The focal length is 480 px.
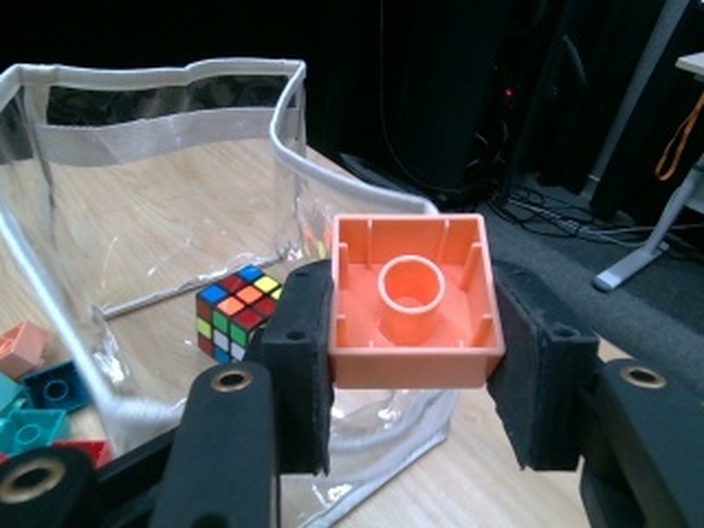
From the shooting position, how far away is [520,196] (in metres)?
2.077

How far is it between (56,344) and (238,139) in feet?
0.692

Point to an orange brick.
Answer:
(412, 300)

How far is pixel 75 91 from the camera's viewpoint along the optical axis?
257 mm

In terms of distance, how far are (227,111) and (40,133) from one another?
12.5cm

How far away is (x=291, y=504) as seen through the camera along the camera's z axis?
0.976 feet

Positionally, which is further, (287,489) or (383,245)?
(287,489)

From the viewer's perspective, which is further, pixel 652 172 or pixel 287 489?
pixel 652 172

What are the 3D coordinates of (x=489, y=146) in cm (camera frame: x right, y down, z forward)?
(56.2, -48.1, 193.9)

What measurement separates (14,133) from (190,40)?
1169 millimetres

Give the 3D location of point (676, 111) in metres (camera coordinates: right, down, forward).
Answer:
(1.193, -0.563, 1.713)

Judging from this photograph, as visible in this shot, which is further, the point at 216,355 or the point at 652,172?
the point at 652,172

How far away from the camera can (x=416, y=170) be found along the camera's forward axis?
184.1cm

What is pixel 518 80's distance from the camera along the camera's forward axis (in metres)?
1.847

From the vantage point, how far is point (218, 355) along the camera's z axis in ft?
1.218

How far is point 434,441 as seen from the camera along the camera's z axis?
13.51 inches

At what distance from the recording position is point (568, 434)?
2.76 inches

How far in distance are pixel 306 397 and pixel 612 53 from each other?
7.341 ft
